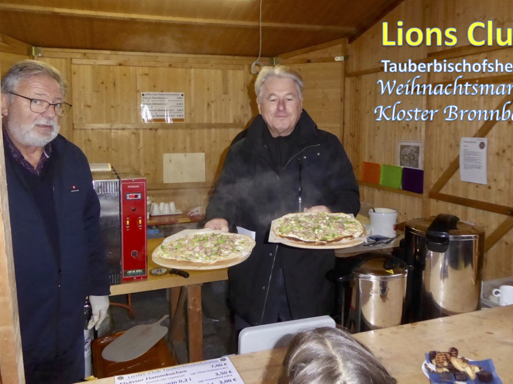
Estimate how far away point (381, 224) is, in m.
3.775
